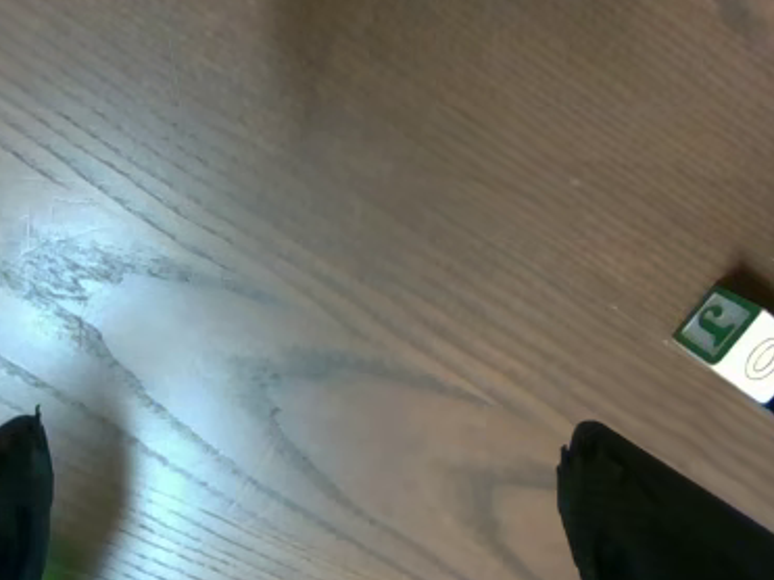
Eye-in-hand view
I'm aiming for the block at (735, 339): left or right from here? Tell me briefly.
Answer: Right for the block at (735, 339).
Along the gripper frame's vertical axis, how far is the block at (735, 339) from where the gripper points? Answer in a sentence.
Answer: You'd move 3.5 in down.
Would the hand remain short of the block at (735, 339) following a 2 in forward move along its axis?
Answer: yes
